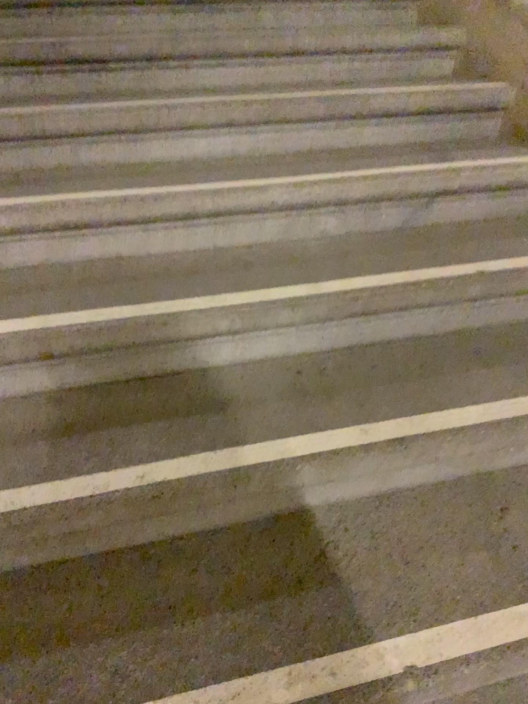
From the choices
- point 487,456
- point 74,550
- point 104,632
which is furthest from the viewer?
point 487,456

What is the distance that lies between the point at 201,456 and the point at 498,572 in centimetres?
53

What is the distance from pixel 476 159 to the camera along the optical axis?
159cm

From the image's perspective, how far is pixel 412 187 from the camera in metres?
1.51

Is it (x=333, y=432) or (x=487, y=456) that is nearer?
(x=333, y=432)

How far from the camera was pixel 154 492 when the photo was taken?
3.17 feet

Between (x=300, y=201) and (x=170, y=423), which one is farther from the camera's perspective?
(x=300, y=201)

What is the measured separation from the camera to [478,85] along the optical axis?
1778 mm

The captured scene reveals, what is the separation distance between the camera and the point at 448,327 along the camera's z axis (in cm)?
135

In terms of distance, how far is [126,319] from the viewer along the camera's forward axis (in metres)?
1.14

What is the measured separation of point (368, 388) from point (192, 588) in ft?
1.65

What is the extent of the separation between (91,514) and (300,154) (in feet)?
3.65

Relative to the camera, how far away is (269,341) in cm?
129

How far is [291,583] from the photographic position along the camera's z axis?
971 millimetres

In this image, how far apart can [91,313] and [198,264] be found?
0.31 m

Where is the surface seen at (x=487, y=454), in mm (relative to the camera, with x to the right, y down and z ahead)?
(433, 211, 1129)

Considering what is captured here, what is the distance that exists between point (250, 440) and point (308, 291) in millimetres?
349

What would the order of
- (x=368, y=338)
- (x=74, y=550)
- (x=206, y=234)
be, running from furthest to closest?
1. (x=206, y=234)
2. (x=368, y=338)
3. (x=74, y=550)

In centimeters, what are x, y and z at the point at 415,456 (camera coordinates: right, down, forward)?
(28, 21, 109)

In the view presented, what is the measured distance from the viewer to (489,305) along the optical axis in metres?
1.37

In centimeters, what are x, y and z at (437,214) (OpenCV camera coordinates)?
(46, -34, 153)

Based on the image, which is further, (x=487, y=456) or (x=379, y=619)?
(x=487, y=456)

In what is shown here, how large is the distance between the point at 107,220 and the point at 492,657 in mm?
1178
